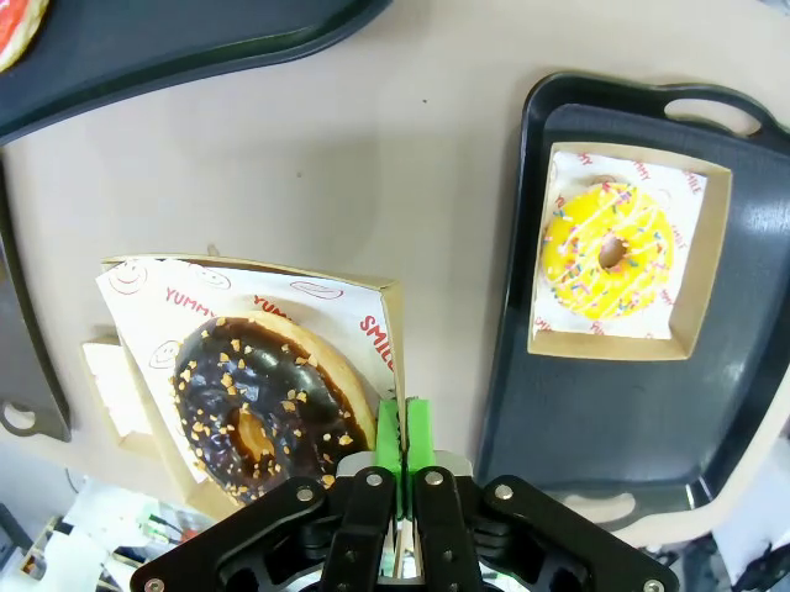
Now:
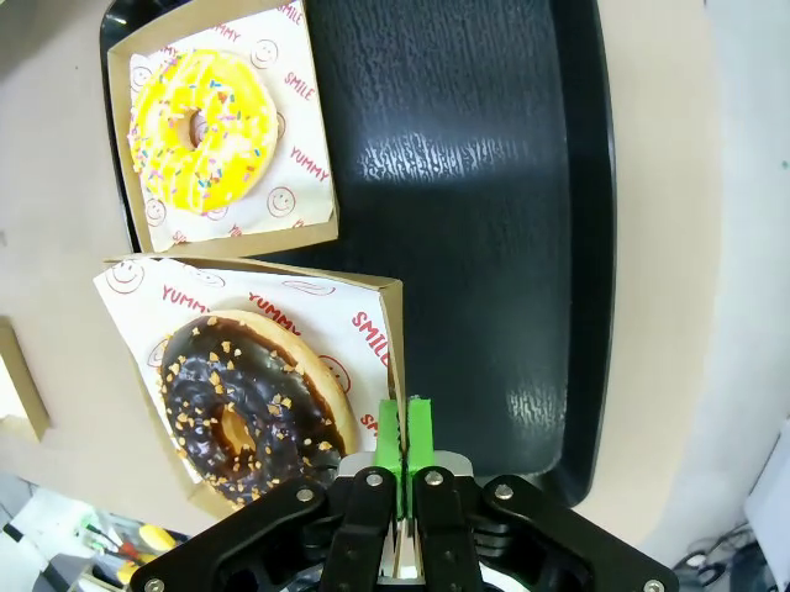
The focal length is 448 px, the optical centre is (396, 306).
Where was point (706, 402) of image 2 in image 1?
hidden
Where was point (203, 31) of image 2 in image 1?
[623, 160]
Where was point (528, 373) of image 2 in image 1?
[710, 424]
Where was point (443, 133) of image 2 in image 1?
[731, 286]
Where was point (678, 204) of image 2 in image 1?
out of view
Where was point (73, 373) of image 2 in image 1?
hidden
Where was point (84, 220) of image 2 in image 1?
[392, 270]
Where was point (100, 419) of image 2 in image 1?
hidden
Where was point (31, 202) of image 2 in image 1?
[294, 228]
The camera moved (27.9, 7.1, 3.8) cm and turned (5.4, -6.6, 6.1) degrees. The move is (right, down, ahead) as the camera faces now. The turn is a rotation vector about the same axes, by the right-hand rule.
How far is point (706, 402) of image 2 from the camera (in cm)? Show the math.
Match in image 1: hidden, so can't triangulate
Depth by eye ≈ 113.7 cm
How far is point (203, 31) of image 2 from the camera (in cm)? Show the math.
Match in image 1: (623, 160)
Lens distortion: too large to triangulate
Depth by eye ≈ 20.7 cm
